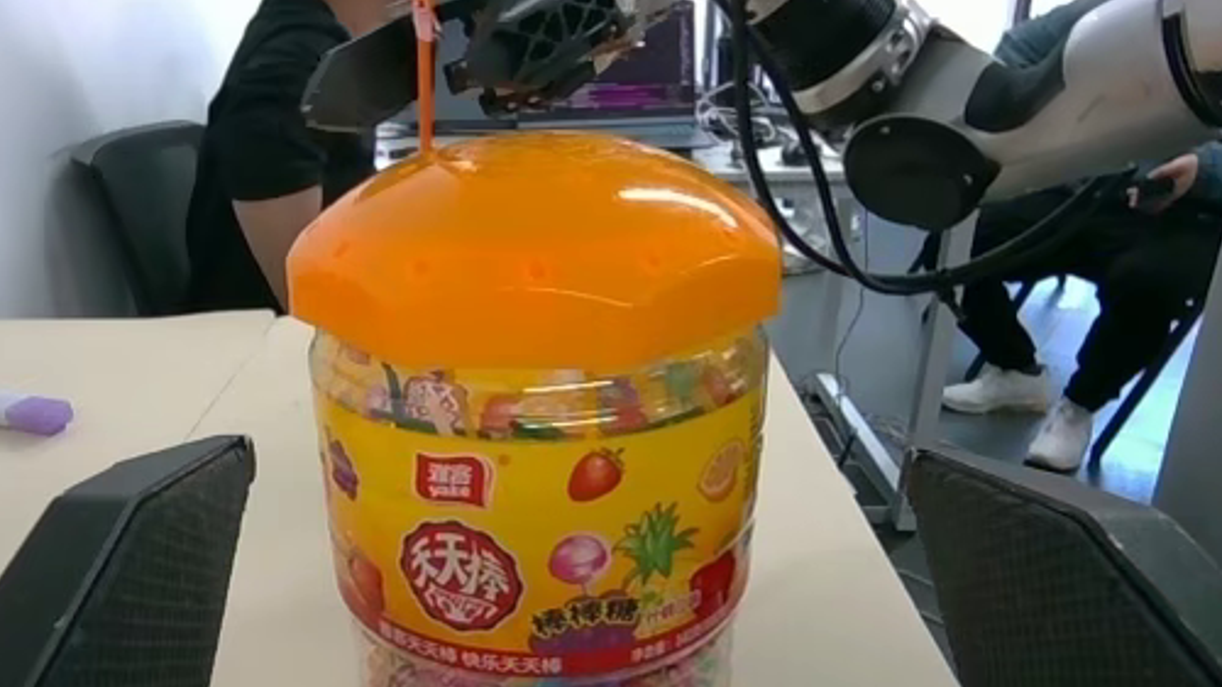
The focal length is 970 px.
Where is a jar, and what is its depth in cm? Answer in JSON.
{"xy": [538, 309], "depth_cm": 20.1}
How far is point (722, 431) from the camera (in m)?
0.23
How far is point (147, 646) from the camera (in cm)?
7.3
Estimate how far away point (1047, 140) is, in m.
0.38
